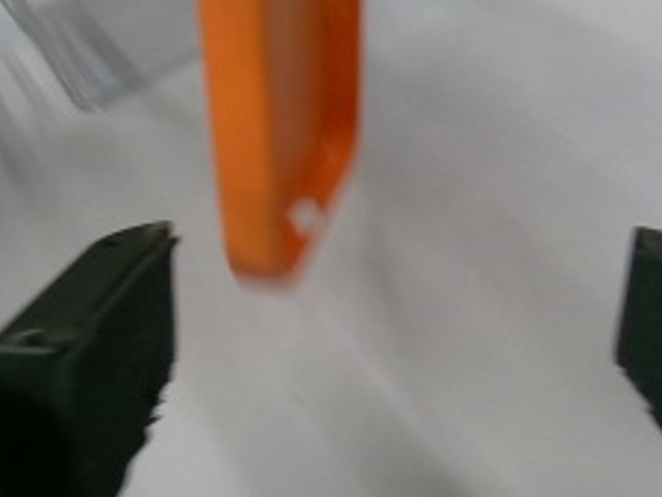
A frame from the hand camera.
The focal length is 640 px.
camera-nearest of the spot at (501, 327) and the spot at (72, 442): spot at (72, 442)
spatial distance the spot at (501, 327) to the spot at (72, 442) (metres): 0.13
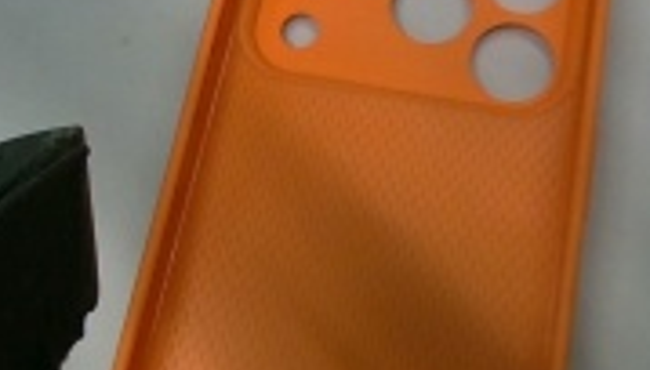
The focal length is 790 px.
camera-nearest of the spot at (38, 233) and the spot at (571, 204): spot at (38, 233)
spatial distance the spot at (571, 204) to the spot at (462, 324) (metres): 0.03
